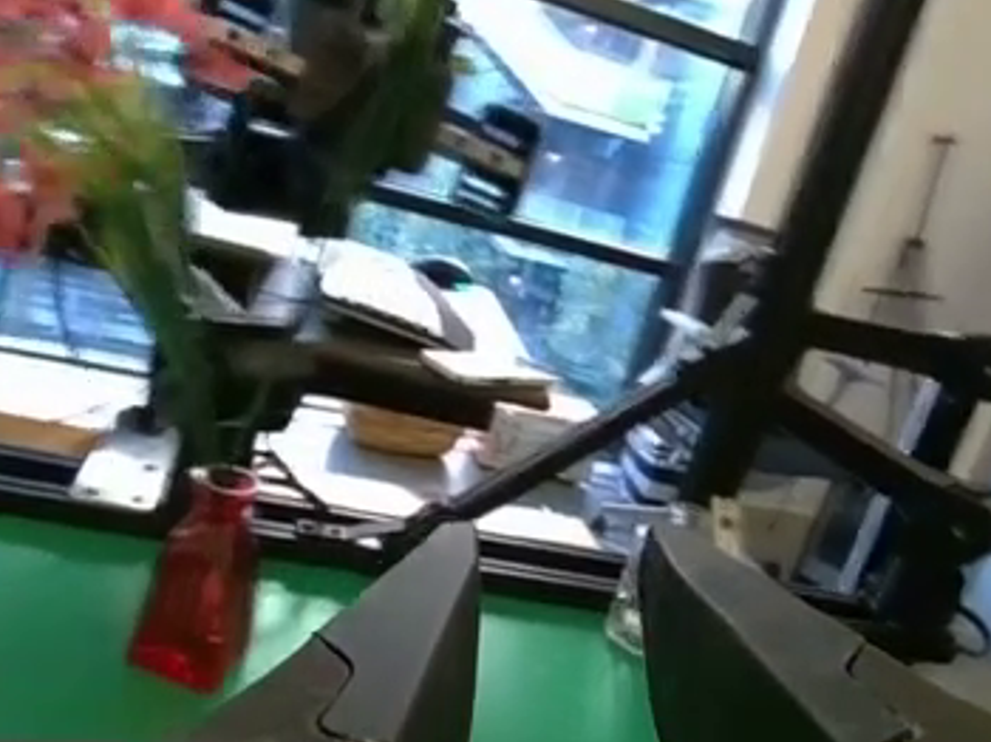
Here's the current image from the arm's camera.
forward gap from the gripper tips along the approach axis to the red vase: 31.6 centimetres
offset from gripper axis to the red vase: 16.3 centimetres left, 22.4 centimetres down
